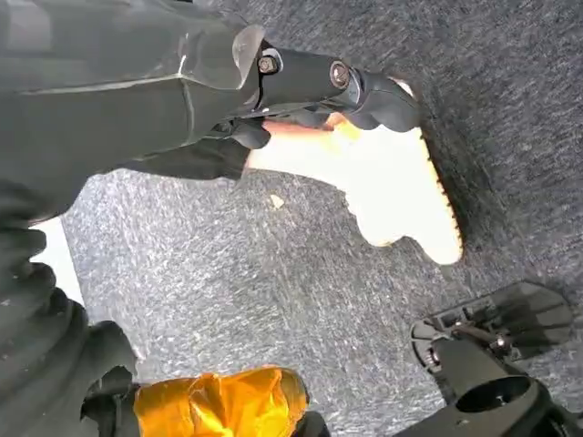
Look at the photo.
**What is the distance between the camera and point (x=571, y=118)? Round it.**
49 cm

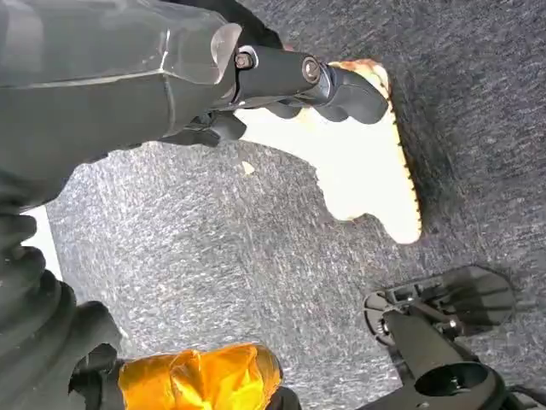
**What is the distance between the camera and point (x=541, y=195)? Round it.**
49 cm

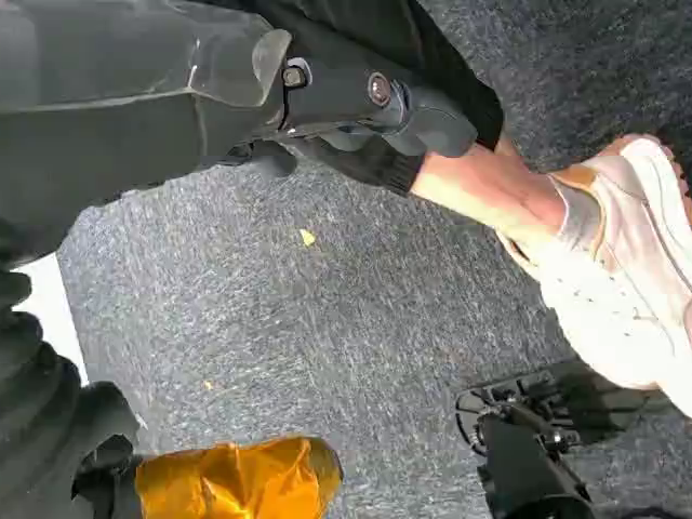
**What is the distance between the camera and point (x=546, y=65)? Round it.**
57 cm

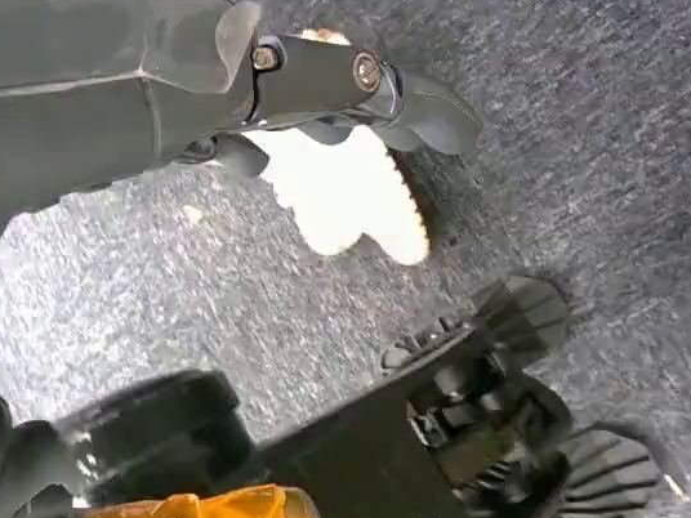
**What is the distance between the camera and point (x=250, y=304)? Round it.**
82 cm

